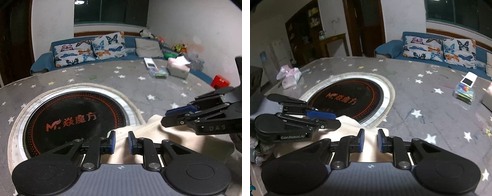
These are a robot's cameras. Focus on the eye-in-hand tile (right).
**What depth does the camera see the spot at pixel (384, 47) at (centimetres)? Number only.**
129.5

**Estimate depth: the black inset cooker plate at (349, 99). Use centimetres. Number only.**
30.3

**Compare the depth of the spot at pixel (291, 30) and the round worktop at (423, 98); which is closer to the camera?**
round worktop at (423, 98)

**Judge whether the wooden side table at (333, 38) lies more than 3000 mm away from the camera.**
No

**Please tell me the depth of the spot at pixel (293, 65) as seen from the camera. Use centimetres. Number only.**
337.4

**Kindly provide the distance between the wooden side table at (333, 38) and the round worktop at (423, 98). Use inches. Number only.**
92.7

